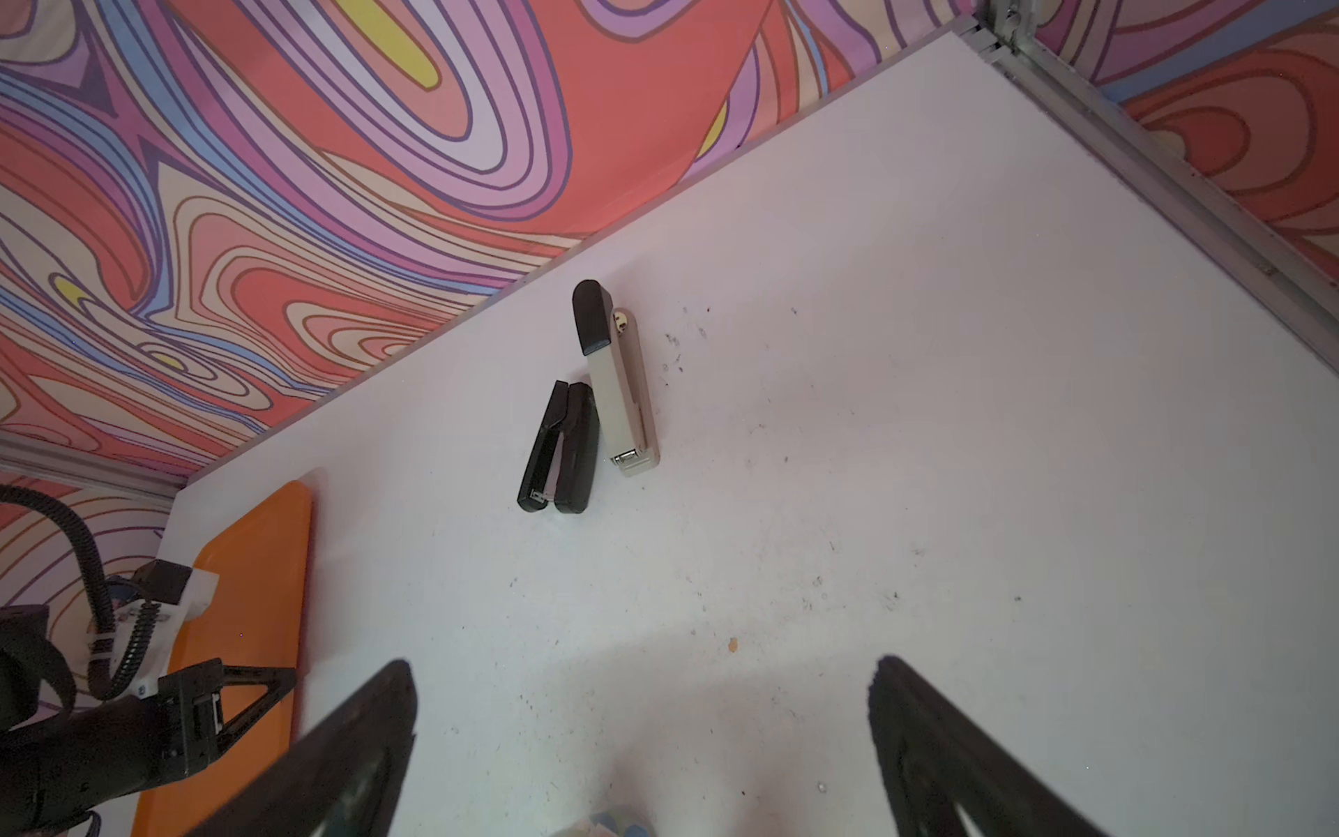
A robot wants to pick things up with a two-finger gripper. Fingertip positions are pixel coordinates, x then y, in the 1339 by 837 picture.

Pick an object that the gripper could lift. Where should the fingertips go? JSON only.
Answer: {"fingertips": [[582, 407], [656, 369]]}

